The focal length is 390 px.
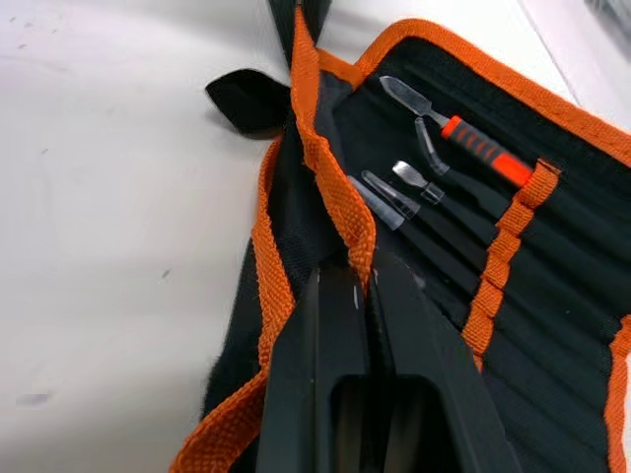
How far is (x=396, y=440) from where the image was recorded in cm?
6.1

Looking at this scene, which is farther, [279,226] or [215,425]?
[279,226]

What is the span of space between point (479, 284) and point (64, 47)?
0.557 feet

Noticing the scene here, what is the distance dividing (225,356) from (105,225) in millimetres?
52

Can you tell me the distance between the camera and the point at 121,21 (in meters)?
0.147

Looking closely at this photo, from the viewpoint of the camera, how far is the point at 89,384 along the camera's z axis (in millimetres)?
92

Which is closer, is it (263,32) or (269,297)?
(269,297)

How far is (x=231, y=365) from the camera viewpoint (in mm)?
101

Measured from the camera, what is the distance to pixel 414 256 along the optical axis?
0.135 m

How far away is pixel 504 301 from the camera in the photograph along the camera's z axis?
5.38 inches

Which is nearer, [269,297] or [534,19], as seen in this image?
[269,297]

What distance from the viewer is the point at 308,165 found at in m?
0.118

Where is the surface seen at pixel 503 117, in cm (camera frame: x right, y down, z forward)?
(8.1, -5.0, 16.3)

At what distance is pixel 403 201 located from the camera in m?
0.145

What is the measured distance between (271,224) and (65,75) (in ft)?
0.290

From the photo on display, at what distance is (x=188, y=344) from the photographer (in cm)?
10.2

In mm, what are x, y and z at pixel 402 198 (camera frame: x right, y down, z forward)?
(33, -13, 146)

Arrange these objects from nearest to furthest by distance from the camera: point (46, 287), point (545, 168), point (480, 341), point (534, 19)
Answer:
point (46, 287)
point (480, 341)
point (545, 168)
point (534, 19)

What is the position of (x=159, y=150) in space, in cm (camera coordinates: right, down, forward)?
(-5.2, -2.7, 12.7)

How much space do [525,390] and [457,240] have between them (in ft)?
0.179

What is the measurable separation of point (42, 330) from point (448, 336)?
0.315 ft

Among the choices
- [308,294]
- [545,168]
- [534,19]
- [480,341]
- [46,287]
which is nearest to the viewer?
[308,294]

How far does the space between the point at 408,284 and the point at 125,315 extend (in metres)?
0.075
